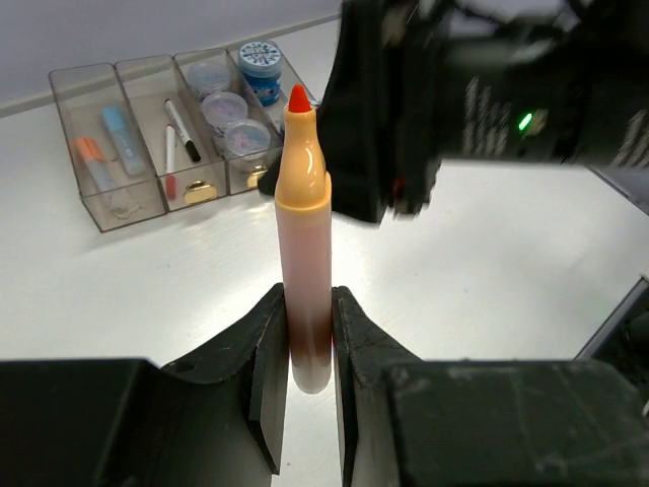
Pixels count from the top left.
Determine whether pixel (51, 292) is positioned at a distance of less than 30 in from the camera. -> Yep
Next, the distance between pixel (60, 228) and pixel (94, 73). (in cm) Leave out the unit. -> 22.4
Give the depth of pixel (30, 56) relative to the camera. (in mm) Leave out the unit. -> 540
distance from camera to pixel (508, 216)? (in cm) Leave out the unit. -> 58.0
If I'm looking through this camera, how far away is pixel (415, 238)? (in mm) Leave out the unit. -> 531
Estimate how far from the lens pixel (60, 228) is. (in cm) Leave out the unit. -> 45.7
